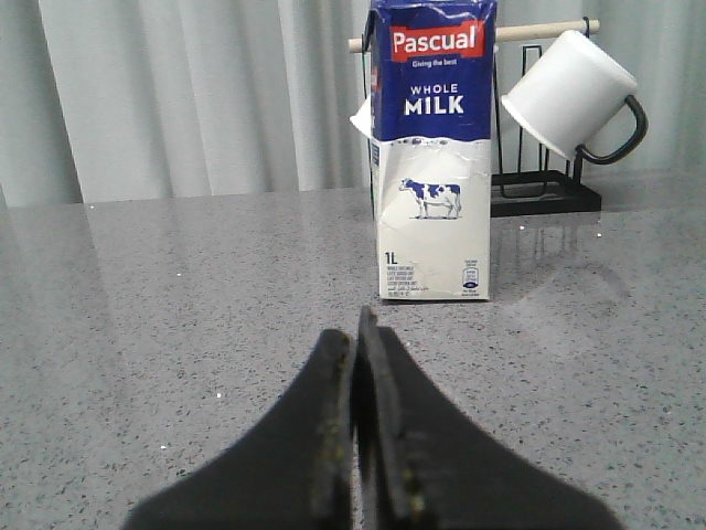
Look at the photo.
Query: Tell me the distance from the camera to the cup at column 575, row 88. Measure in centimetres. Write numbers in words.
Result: Forty-eight centimetres
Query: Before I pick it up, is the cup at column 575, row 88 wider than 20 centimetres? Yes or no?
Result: No
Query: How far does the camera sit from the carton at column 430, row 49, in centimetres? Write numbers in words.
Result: Thirty-two centimetres
